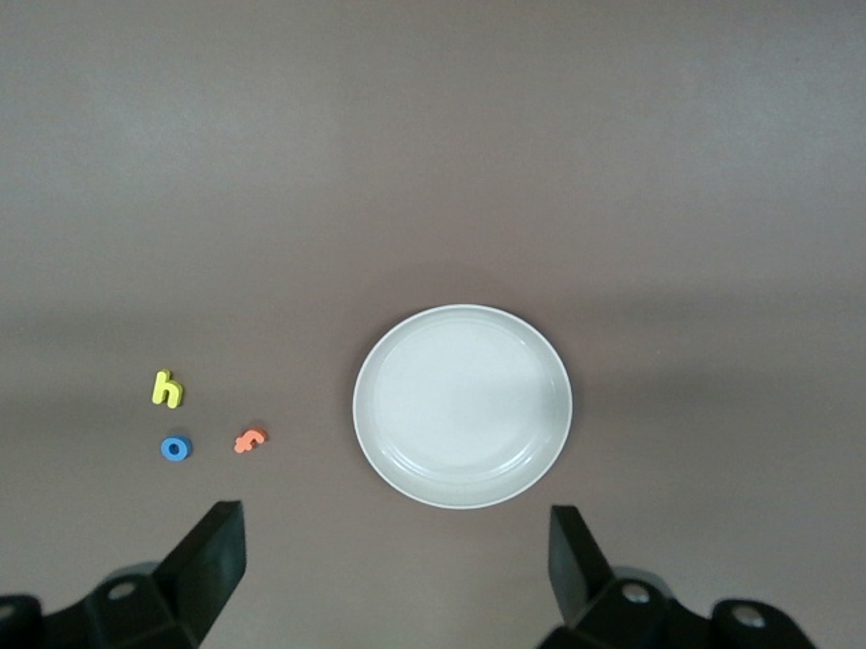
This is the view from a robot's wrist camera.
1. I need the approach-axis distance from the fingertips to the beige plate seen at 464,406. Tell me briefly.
32.8 centimetres along the approach axis.
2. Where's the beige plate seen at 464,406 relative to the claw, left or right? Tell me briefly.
Right, no doubt.
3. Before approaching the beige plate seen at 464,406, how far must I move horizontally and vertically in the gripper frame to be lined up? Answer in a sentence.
It's 4.1 centimetres to the right and 5.4 centimetres down in the gripper's frame.
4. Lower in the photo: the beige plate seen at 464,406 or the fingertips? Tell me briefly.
In the photo, the fingertips appear lower than the beige plate seen at 464,406.
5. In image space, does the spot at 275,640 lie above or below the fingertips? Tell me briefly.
In the picture, the spot at 275,640 is below the fingertips.
